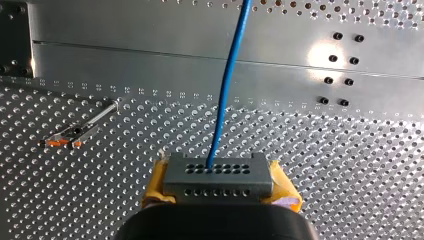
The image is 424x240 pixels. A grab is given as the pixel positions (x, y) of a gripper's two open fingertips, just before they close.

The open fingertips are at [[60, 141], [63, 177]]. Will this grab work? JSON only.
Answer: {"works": false, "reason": "finger_hits_object"}

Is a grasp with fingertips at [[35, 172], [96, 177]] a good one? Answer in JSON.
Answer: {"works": false, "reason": "misses"}

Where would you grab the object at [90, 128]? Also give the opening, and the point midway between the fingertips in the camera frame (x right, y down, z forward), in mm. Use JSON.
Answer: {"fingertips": [[65, 107], [80, 159]], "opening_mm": 57, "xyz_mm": [-146, 5, 314]}

